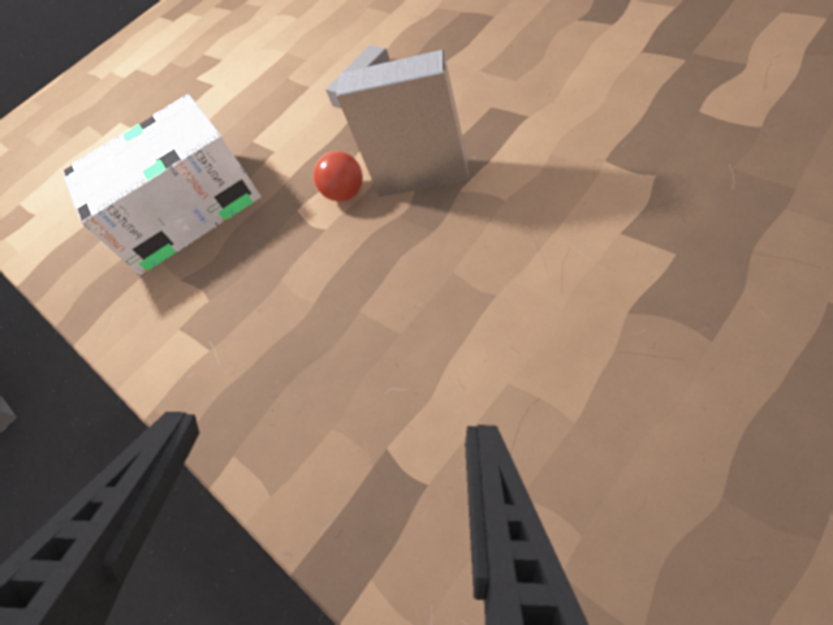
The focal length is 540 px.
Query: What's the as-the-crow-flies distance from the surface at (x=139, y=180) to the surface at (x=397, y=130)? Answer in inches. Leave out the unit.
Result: 8.0
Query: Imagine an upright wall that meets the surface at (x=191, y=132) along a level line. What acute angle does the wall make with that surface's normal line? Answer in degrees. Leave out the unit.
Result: 0
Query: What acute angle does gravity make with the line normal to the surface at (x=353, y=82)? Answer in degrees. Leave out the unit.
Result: 0
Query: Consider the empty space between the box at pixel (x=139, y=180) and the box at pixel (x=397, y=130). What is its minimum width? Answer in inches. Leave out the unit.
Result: 4.3
